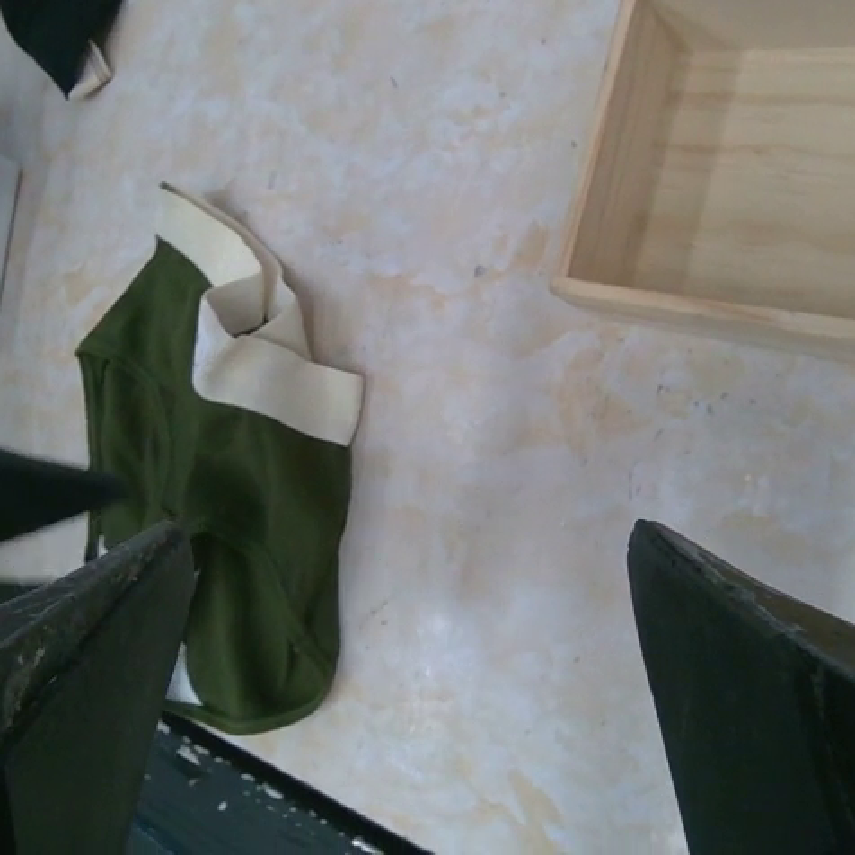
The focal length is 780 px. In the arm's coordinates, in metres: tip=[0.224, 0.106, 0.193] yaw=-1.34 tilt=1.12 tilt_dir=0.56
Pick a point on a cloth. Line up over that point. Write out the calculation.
Cloth: pixel (221, 419)
Going straight down, the gripper lands at: (675, 542)
Error right in the image ≈ -0.230 m
Error up in the image ≈ 0.063 m
Image right, in the arm's axes = (cos(yaw), sin(yaw)) = (cos(-1.34), sin(-1.34)) = (0.229, -0.973)
Image up, in the arm's axes = (-sin(yaw), cos(yaw)) = (0.973, 0.229)
Move = error right × image right + error up × image up = -0.230 × (0.229, -0.973) + 0.063 × (0.973, 0.229) = (0.009, 0.238) m
New position = tip + move = (0.224, 0.106) + (0.009, 0.238) = (0.233, 0.344) m
Distance to move = √(0.009² + 0.238²) = 0.238 m
Lined up to begin with (within 0.02 m)? 0.238 ≥ 0.02, so no
